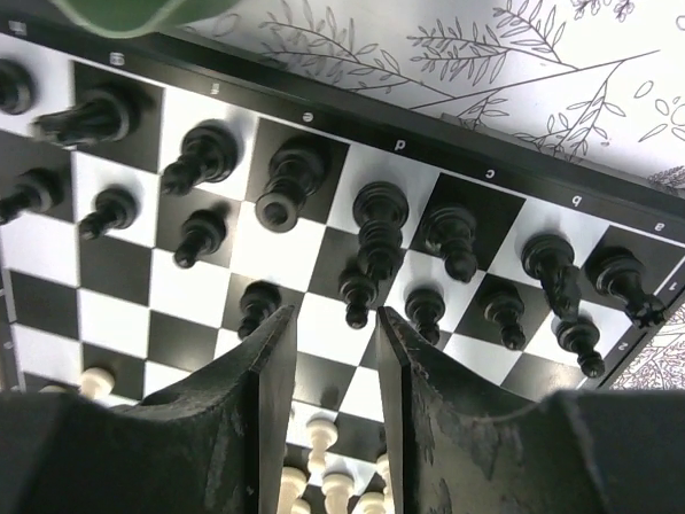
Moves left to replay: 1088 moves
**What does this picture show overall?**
Two black gripper fingers reach over a chessboard set with black and white pieces, on a surface printed with leafy line drawings.

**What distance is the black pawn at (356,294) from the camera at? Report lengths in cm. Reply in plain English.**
The camera is 17.0 centimetres from the black pawn at (356,294).

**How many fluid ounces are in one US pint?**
16 fluid ounces

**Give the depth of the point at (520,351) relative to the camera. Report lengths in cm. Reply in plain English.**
It's roughly 18.9 centimetres from the lens.

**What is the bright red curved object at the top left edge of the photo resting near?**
The curved object at the top left is green, not red, and it is by the edge of the board.

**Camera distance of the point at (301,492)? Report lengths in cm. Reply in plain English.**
Estimated at 24.1 centimetres.

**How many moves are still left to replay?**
There are 1088 moves left to replay.

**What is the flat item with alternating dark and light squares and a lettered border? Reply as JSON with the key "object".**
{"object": "chessboard"}

